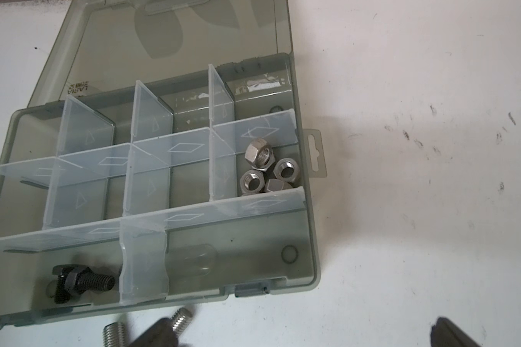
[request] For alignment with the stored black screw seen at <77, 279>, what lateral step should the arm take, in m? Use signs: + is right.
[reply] -0.208
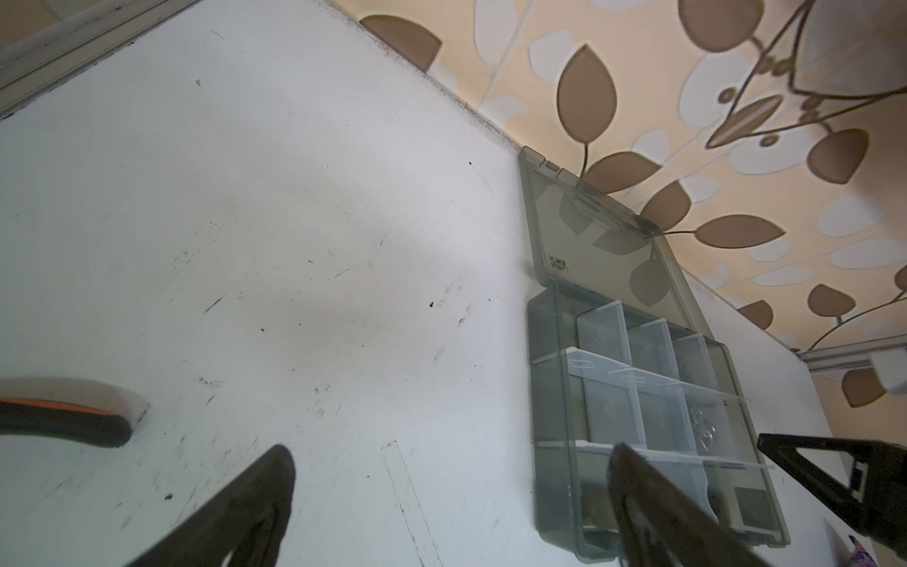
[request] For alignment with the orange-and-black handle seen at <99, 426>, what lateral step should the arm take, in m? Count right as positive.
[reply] -0.166
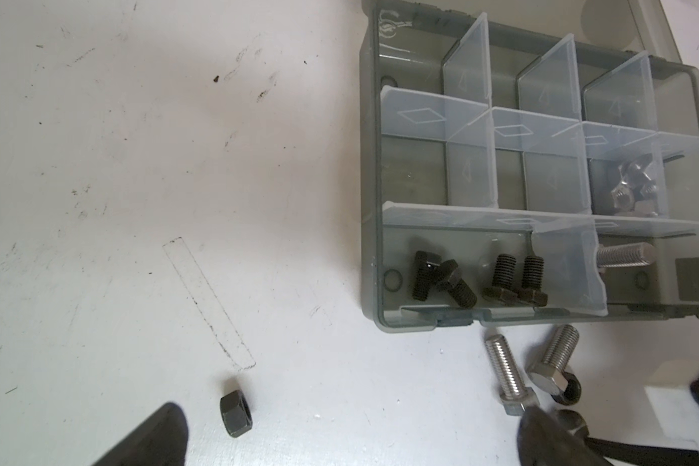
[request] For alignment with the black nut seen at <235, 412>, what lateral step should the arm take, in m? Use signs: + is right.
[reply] -0.066
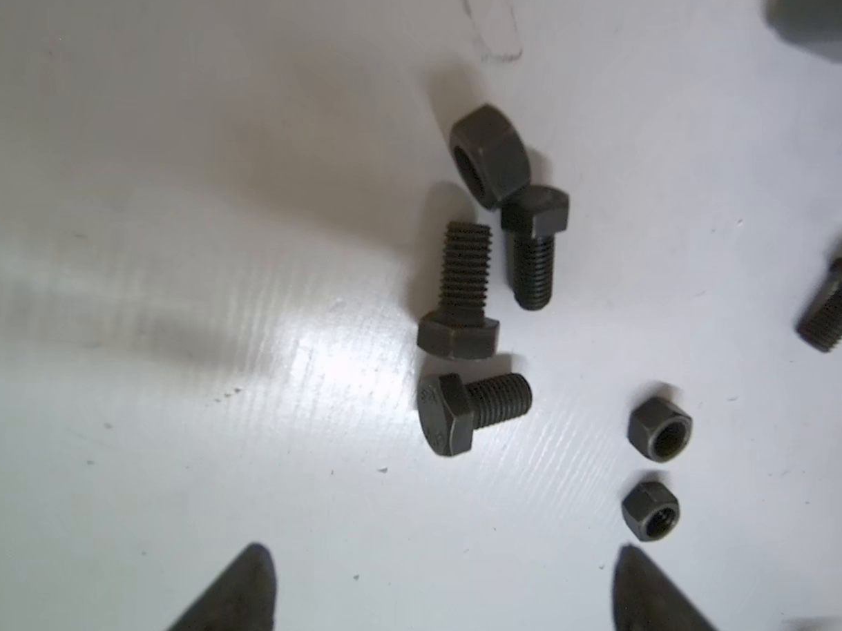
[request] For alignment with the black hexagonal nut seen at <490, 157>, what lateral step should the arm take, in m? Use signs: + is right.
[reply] 0.010
